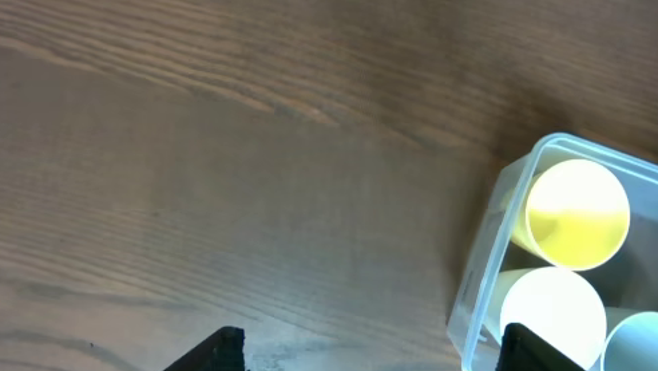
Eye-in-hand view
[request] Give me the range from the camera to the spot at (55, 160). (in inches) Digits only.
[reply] 15.6
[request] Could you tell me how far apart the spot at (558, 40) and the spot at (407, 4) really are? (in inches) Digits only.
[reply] 5.8
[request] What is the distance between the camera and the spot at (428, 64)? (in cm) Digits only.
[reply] 39.5
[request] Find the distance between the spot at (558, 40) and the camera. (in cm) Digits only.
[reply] 39.4
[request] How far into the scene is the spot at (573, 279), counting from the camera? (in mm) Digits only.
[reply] 289
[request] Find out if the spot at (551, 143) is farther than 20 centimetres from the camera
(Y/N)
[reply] Y.
